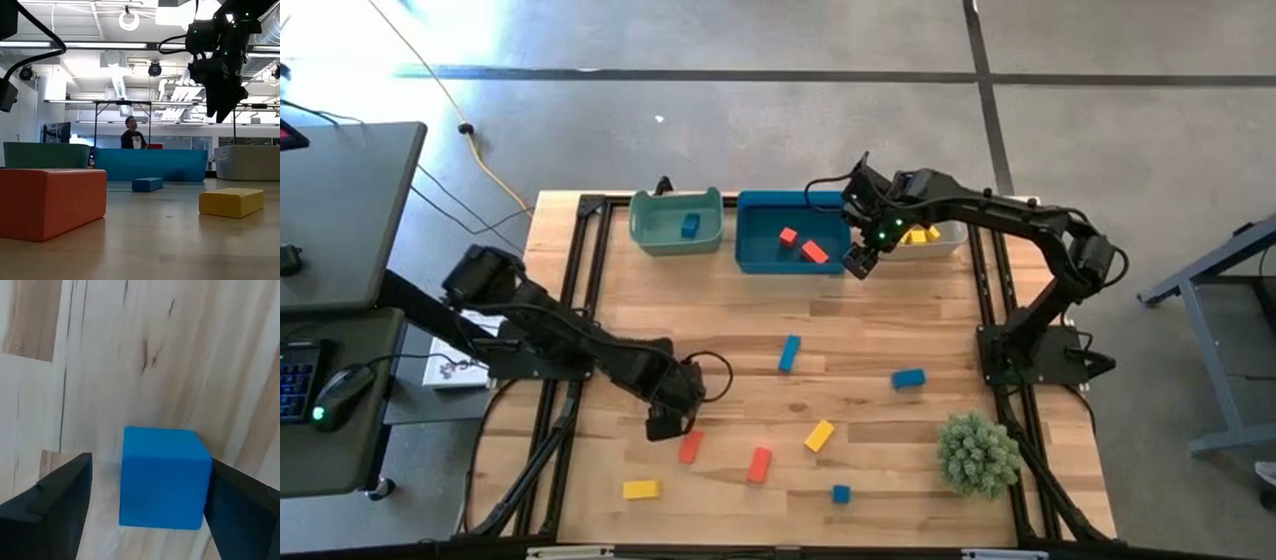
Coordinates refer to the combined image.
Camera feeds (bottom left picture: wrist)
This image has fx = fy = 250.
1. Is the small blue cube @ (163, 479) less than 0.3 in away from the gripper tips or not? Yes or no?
No
